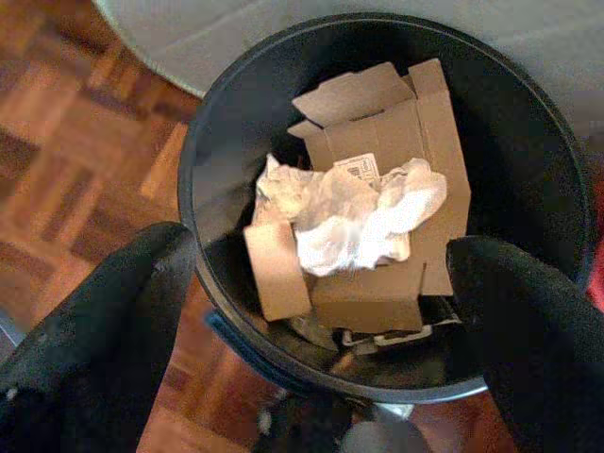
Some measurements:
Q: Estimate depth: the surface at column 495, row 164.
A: Measured from the camera, the surface at column 495, row 164 is 348 mm away.
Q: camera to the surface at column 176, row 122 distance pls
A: The surface at column 176, row 122 has a depth from the camera of 622 mm.
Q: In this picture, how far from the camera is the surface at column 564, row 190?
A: From where the picture was taken, the surface at column 564, row 190 is about 285 mm away.
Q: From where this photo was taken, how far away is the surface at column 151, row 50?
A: Seen from the camera, the surface at column 151, row 50 lies at a depth of 536 mm.
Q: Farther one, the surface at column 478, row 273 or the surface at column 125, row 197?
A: As for the surface at column 478, row 273 and the surface at column 125, row 197, the farther away is the surface at column 125, row 197.
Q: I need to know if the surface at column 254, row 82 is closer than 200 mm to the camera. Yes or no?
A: no
